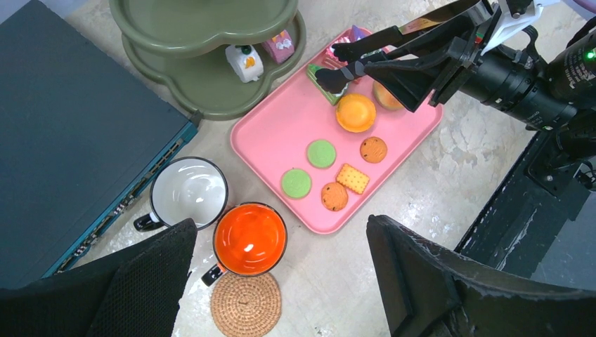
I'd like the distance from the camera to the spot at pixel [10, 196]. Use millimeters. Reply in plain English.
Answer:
375 millimetres from the camera.
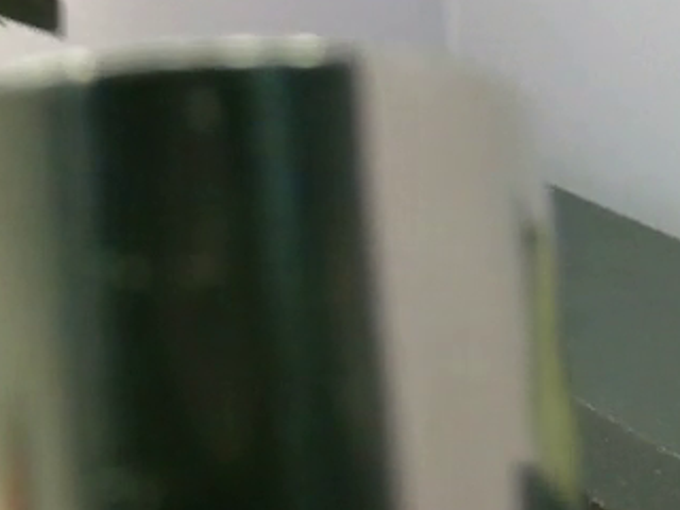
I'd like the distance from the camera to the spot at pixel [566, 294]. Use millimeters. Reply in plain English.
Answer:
729 millimetres from the camera.
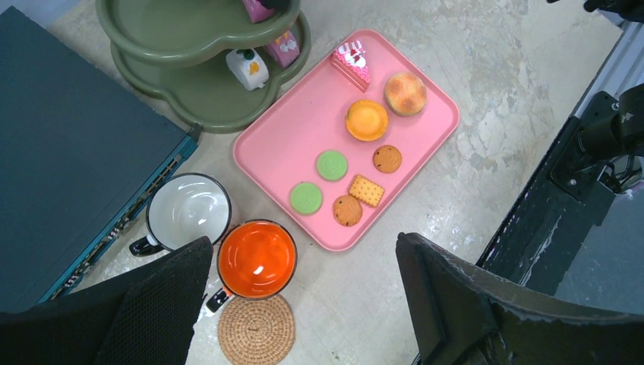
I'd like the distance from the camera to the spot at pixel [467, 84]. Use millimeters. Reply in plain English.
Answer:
536 millimetres from the camera.
